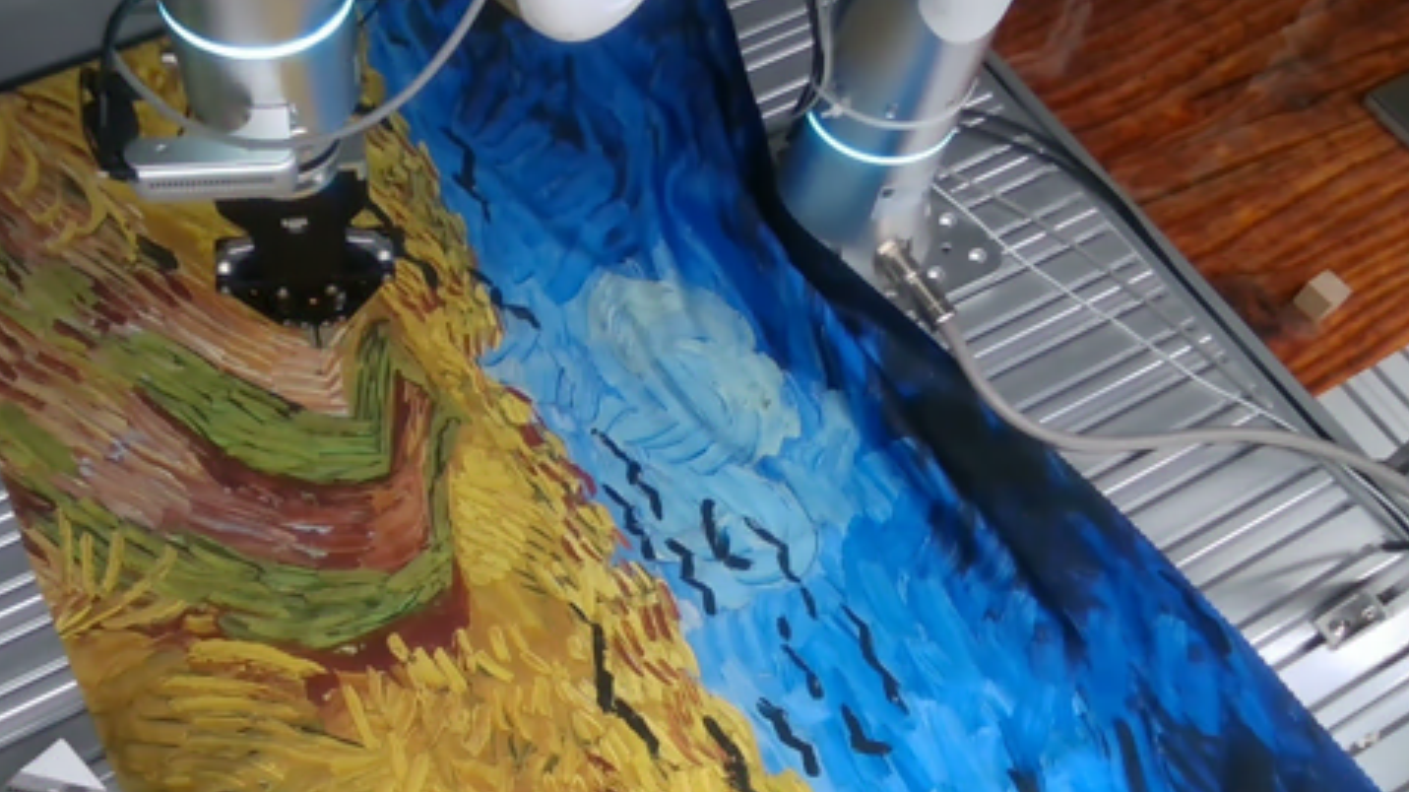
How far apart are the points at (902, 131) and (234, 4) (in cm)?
58.7
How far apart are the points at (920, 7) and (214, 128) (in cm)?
50.6
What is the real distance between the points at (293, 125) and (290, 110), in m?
0.011
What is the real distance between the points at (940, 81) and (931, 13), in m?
0.074
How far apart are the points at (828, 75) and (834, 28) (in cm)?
3.8
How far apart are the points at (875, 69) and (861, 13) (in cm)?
4.3
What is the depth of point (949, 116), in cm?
105.6
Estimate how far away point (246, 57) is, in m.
0.685
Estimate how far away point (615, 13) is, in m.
0.664
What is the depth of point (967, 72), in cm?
101.5
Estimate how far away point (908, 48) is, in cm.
98.0
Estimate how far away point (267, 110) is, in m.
0.715
